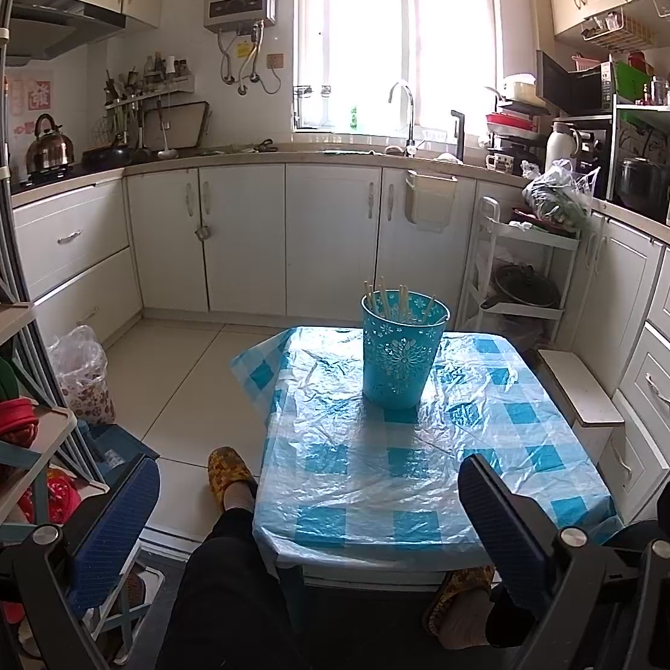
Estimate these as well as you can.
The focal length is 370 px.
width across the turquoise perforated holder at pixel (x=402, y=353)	0.117 metres.
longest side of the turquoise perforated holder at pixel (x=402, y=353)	0.199 metres.
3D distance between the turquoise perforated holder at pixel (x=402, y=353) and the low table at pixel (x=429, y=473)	0.179 metres.
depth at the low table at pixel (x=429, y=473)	0.474 metres.
